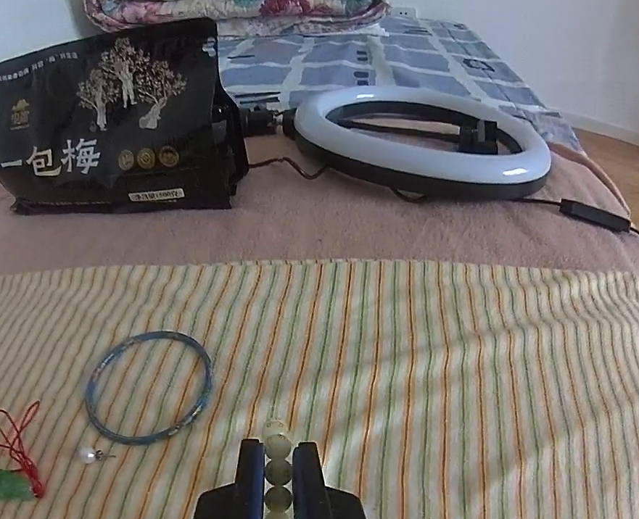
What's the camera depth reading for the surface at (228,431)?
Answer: 192 mm
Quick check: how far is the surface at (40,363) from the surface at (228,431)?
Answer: 129 mm
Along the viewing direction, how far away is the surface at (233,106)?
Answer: 332 mm
